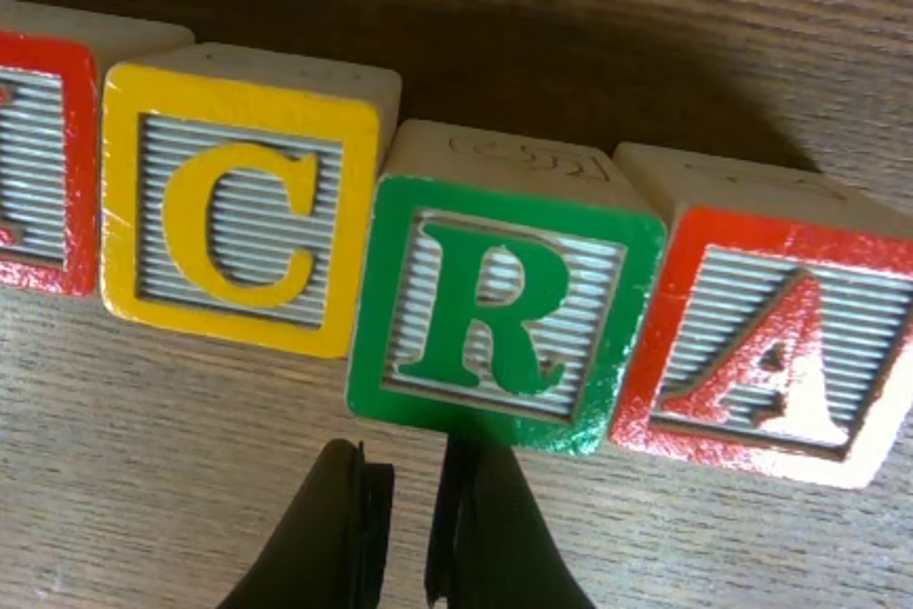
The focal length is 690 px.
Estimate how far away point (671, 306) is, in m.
0.07
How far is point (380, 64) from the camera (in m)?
0.10
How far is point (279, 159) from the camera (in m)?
0.07
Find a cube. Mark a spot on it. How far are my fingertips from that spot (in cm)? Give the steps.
Where the fingertips would meet: at (367, 479), depth ~ 9.5 cm
Cube: at (517, 232), depth ~ 7.0 cm
Forward = object depth - fingertip depth = 7.0 - 9.5 = -2.5 cm
Right of the fingertips ~ 1.5 cm
Down from the fingertips ~ -3.4 cm
Distance = sqrt(forward**2 + right**2 + down**2) = sqrt((-2.5)**2 + 1.5**2 + (-3.4)**2) = 4.5 cm
